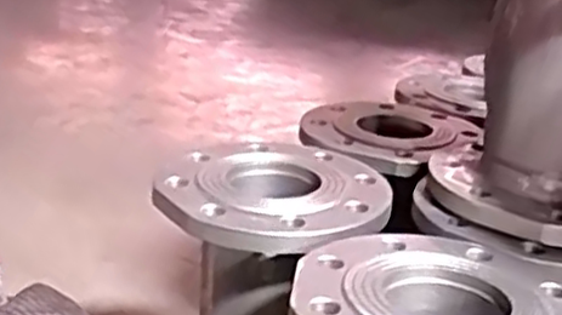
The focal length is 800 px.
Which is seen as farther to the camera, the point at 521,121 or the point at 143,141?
the point at 143,141

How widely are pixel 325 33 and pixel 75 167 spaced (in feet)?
4.125

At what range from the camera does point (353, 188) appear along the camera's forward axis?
0.668m

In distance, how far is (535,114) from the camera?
1.963 ft

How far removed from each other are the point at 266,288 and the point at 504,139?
0.713ft

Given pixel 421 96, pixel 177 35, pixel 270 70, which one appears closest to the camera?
pixel 421 96

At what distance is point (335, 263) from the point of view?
0.539 m

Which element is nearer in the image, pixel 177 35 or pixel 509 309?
pixel 509 309

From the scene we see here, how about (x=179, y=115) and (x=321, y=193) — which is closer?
(x=321, y=193)

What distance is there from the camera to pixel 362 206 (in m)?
0.635

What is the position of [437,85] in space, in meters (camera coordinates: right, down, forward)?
(0.193, -0.089, 0.979)

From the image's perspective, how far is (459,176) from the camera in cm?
65.3

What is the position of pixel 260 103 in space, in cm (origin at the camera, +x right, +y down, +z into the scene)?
(-5.4, -14.0, 208.2)

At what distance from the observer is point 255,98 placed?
82.88 inches

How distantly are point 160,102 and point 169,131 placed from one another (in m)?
0.178

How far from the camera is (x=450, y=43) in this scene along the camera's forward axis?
2.825 meters

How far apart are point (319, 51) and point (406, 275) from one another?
2.341 m

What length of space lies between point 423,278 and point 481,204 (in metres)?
0.102

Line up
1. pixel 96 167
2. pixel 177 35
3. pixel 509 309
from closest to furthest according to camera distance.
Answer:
pixel 509 309 < pixel 96 167 < pixel 177 35

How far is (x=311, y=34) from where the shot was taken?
290.0 centimetres

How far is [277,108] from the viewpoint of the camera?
2082 millimetres

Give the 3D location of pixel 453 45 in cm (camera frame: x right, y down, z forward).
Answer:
(60.4, -39.3, 278.3)

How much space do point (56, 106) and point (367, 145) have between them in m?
1.314
